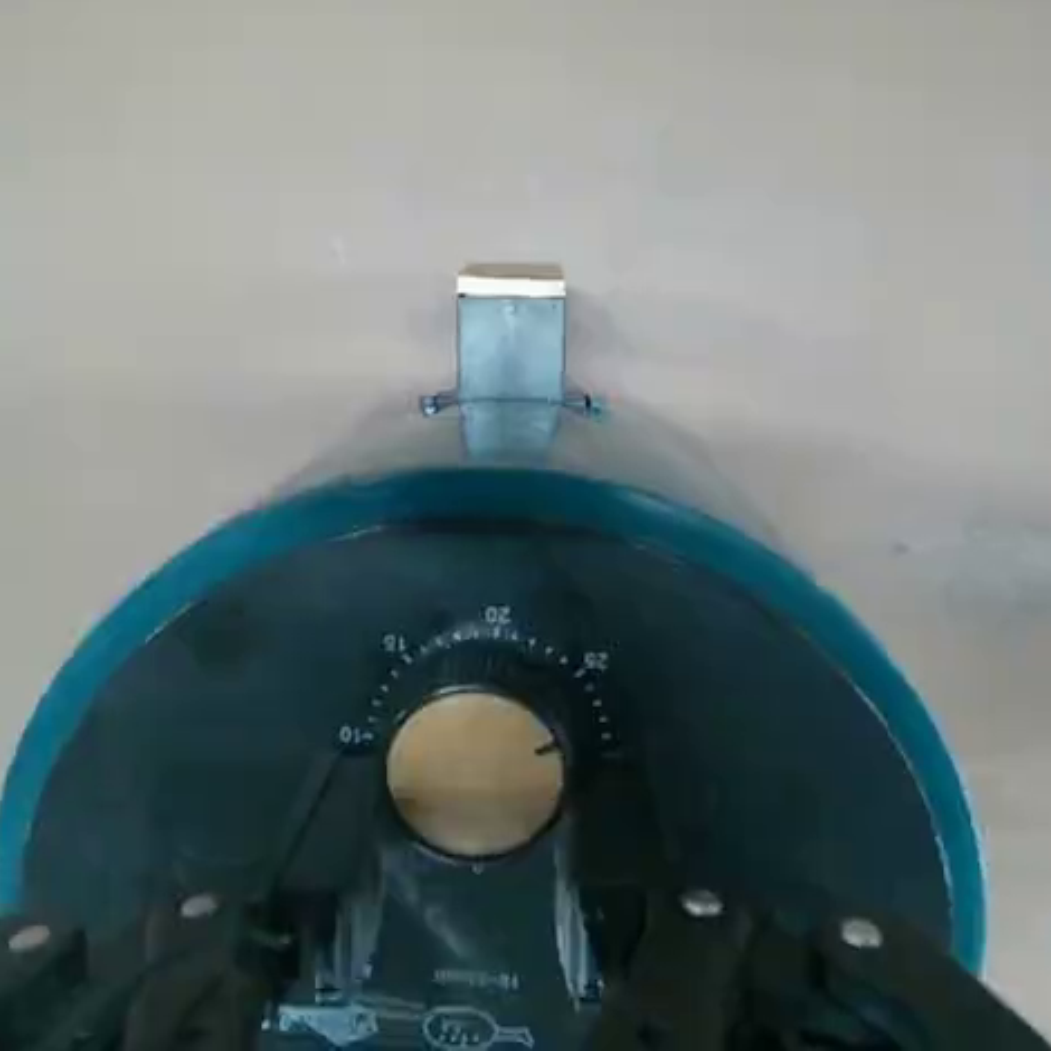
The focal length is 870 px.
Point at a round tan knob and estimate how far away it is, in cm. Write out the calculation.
Pixel: (468, 763)
Opposite edges: (414, 712), (536, 834)
Apparent span = sqrt((536 - 414)^2 + (834 - 712)^2) = 173 px
Real span: about 3.0 cm
Distance from the camera = focal length * real span / apparent span = 870 * 3.0 / 173 = 15.1 cm
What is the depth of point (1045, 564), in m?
0.43
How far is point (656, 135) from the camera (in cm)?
39.4
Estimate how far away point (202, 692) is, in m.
0.17
